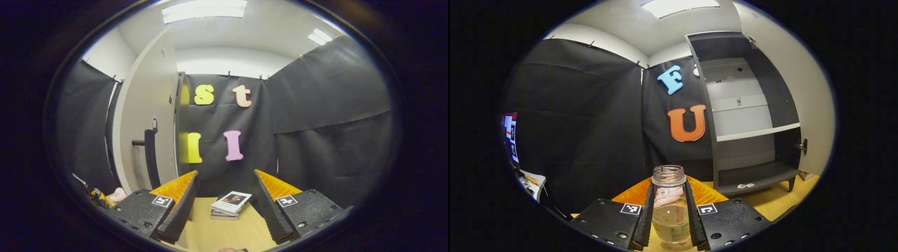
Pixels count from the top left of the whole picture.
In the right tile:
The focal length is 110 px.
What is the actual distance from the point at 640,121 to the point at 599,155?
20.26 inches

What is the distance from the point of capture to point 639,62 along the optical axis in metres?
1.222

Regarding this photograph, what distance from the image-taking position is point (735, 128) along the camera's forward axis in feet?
1.874

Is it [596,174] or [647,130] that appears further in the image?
[647,130]

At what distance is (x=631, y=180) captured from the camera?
830 mm

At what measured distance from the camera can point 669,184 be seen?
10.8cm

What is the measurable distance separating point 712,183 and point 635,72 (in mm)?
1460

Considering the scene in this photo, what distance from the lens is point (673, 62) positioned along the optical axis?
3.771 ft

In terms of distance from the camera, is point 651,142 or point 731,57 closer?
point 731,57

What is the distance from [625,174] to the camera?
0.814 m

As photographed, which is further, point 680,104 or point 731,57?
point 680,104

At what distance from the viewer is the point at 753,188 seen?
24.1 centimetres

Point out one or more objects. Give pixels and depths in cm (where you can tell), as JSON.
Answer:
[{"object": "cabinet", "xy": [750, 133], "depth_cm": 28.0}, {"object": "bottle", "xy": [669, 203]}, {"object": "wooden table", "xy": [775, 206]}, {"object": "round coaster", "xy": [675, 245]}]

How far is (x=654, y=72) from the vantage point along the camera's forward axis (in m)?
1.193

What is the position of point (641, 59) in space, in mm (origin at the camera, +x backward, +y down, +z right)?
(-1889, -1571, -642)

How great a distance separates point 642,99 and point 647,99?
0.068 metres

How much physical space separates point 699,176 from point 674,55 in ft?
6.996

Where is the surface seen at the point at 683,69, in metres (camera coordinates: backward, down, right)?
(-1.071, -0.710, 0.130)
